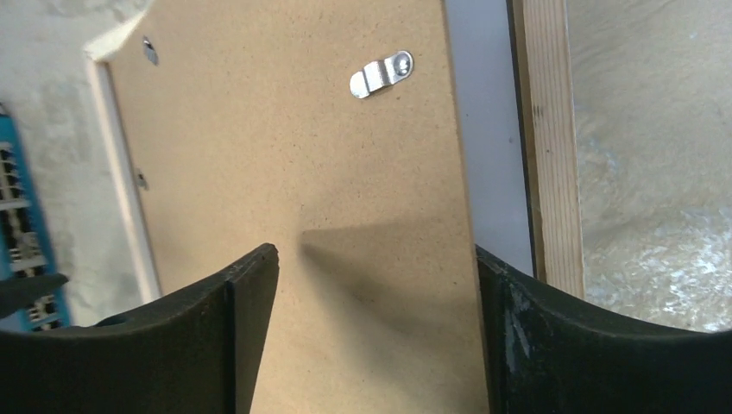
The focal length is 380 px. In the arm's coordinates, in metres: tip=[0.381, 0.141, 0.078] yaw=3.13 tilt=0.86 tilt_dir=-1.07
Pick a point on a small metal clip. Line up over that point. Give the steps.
Small metal clip: pixel (385, 72)
Where the gripper would land: (368, 251)
Offset right in the picture: about 0.012 m
Offset up in the picture: about 0.065 m
Picture right, in the arm's axes = (cos(yaw), sin(yaw)) = (cos(3.13), sin(3.13)) = (-1.000, 0.012)
Picture up, in the arm's axes = (-sin(yaw), cos(yaw)) = (-0.012, -1.000)
Move = offset right * picture right + offset up * picture up = 0.012 * (-1.000, 0.012) + 0.065 * (-0.012, -1.000) = (-0.013, -0.065) m
New position = tip + move = (0.381, 0.141) + (-0.013, -0.065) = (0.368, 0.076) m
Distance to move = sqrt((-0.013)^2 + (-0.065)^2) = 0.066 m
Lined up already (within 0.02 m)? 0.066 >= 0.02, so no
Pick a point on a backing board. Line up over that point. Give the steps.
Backing board: pixel (283, 163)
Where the gripper would land: (368, 251)
Offset right in the picture: about -0.051 m
Offset up in the picture: about 0.033 m
Picture right, in the arm's axes = (cos(yaw), sin(yaw)) = (cos(3.13), sin(3.13)) = (-1.000, 0.012)
Picture up, in the arm's axes = (-sin(yaw), cos(yaw)) = (-0.012, -1.000)
Move = offset right * picture right + offset up * picture up = -0.051 * (-1.000, 0.012) + 0.033 * (-0.012, -1.000) = (0.051, -0.034) m
New position = tip + move = (0.381, 0.141) + (0.051, -0.034) = (0.432, 0.107) m
Distance to move = sqrt(0.051^2 + (-0.034)^2) = 0.061 m
Lined up already (within 0.02 m)? 0.061 >= 0.02, so no
